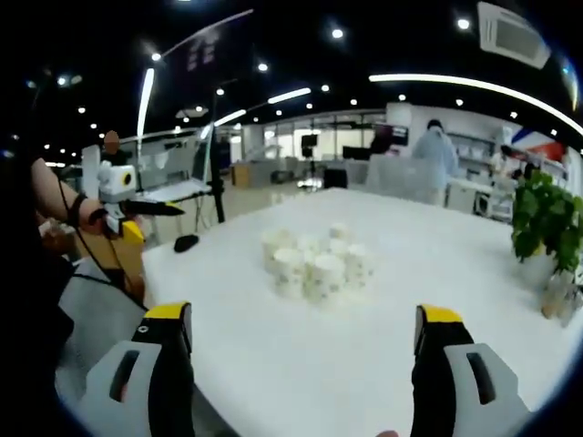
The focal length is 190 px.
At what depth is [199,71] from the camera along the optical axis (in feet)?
8.129

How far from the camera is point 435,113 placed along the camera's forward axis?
3332mm

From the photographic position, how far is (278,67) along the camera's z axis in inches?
115.41

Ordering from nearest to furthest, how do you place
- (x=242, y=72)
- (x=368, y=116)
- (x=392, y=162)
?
1. (x=392, y=162)
2. (x=242, y=72)
3. (x=368, y=116)

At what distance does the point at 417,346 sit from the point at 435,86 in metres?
5.176

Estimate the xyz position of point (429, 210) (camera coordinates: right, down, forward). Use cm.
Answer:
(65.7, -5.7, 83.8)

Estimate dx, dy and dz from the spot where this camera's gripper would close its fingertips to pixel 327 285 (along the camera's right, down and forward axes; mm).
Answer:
(31, 48, 172)

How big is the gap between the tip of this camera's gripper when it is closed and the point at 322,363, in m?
0.160

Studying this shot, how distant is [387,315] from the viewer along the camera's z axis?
283 mm

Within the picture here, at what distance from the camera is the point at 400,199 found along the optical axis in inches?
41.17

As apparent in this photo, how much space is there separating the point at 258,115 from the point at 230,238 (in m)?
5.707

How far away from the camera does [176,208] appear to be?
284 mm

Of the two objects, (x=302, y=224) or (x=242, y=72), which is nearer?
(x=302, y=224)

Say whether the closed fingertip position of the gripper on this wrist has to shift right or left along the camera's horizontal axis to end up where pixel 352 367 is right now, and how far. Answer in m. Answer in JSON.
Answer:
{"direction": "right", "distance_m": 0.056}

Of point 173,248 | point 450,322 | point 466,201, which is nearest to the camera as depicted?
point 450,322

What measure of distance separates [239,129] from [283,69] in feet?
8.540

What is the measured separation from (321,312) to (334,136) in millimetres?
5668

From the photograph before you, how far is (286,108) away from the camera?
5221mm

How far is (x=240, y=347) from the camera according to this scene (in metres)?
0.233

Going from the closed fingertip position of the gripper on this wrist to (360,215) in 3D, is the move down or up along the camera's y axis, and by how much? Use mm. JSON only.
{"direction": "up", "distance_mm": 82}

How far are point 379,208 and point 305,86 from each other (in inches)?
171.23

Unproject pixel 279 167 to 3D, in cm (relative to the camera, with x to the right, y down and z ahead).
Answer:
(-63.8, -157.1, 538.4)

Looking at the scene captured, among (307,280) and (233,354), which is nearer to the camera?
(233,354)

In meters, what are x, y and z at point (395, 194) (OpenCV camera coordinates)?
(0.579, -0.168, 1.083)

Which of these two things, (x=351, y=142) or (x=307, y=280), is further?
(x=351, y=142)

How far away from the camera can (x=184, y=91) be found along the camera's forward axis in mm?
3015

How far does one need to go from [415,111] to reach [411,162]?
4248mm
